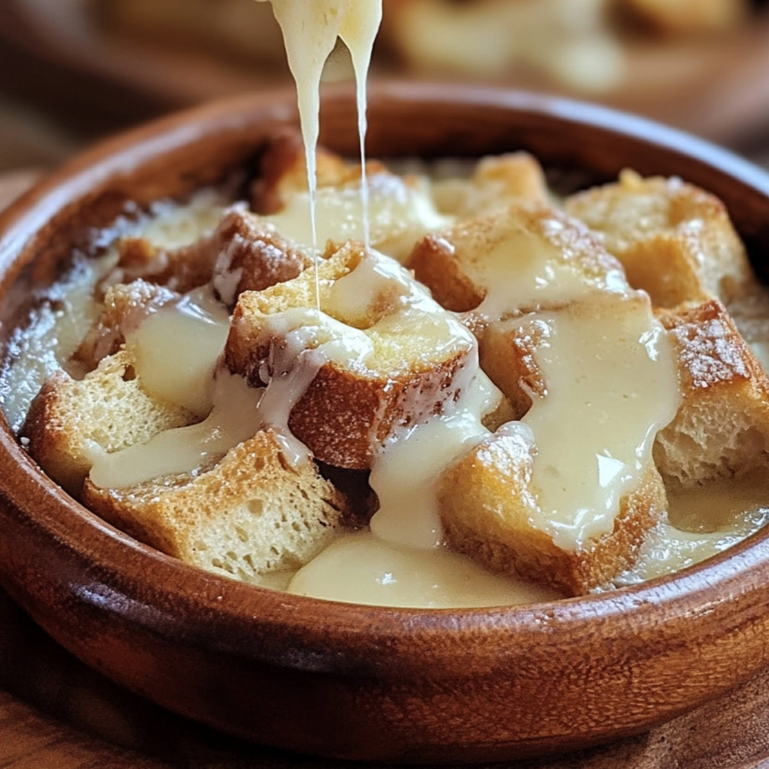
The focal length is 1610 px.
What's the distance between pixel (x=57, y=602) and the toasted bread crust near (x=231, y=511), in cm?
~3.8 centimeters
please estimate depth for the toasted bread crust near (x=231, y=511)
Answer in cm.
~31.8 centimeters
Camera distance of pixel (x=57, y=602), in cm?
~30.4 centimeters
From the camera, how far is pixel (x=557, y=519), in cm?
~31.2 centimeters
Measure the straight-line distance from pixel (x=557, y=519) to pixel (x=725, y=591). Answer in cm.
~3.5 centimeters
